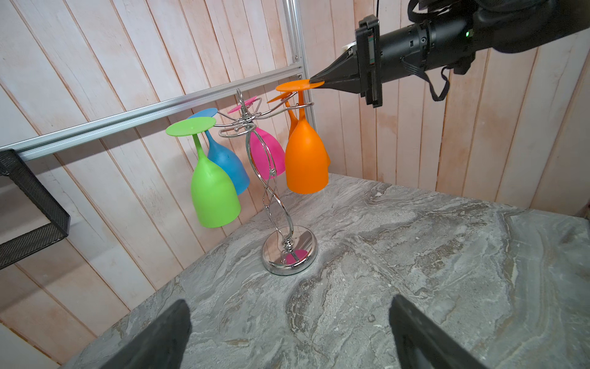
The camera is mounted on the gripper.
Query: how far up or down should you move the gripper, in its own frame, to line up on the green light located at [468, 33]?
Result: Up 0.133 meters
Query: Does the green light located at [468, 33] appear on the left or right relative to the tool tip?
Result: Right
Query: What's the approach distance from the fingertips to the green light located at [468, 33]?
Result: About 0.226 meters
